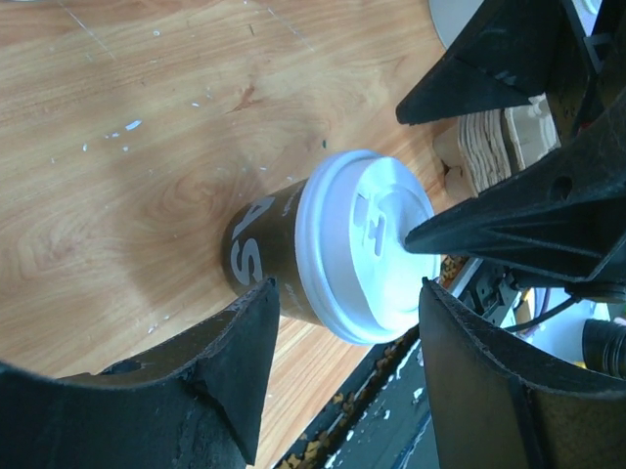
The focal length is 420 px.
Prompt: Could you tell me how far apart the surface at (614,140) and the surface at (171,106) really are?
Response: It comes to 0.210 m.

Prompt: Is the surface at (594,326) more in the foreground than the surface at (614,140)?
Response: no

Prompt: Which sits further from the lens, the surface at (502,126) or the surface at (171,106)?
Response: I think the surface at (502,126).

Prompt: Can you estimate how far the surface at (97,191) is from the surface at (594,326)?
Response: roughly 0.756 m

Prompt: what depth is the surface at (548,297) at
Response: I'd estimate 0.556 m.

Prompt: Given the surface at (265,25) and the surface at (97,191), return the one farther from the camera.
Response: The surface at (265,25) is further away.

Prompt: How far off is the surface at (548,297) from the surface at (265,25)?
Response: Straight line: 0.502 m.

